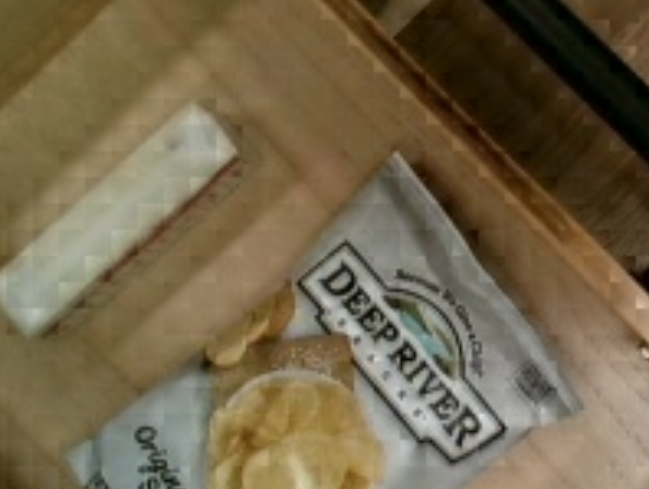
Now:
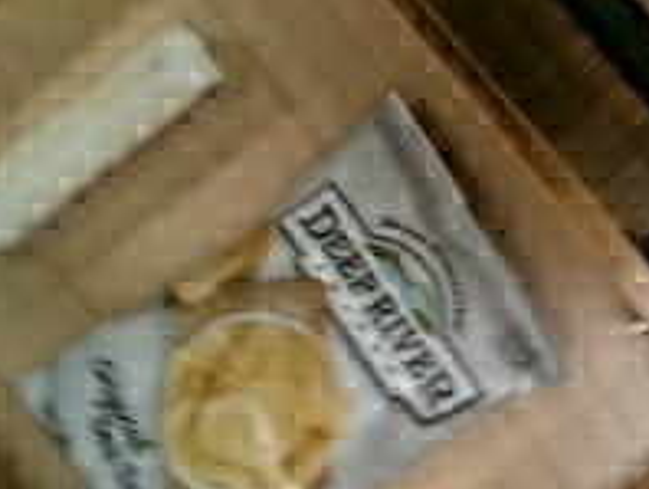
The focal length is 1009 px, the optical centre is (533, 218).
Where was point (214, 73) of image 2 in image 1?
[229, 149]
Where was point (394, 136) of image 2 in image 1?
[398, 191]
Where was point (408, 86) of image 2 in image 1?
[409, 147]
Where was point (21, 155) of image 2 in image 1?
[54, 241]
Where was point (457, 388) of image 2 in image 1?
[481, 425]
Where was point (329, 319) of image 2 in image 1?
[356, 370]
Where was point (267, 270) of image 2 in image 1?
[292, 329]
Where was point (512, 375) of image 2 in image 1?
[531, 409]
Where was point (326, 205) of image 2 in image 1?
[342, 263]
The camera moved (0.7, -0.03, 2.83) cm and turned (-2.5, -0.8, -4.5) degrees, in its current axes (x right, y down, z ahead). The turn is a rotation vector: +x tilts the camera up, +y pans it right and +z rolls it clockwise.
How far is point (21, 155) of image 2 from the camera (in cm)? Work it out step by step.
In image 1: (54, 241)
Lens distortion: small
Without the rotation = (54, 241) rotated by (2.5, 0.8, 4.5) degrees = (72, 160)
Disparity in x = 72 - 21 = 51 px
Pixels from centre = 72 - 533 = -461 px
Depth = (focal length * move right - pixels from centre * move ahead) / disparity = (1009 * 0.7 - (-461) * 2.83) / 51 = (706.3 - (-1304.63)) / 51 = 2010.93 / 51 = 39.4 cm
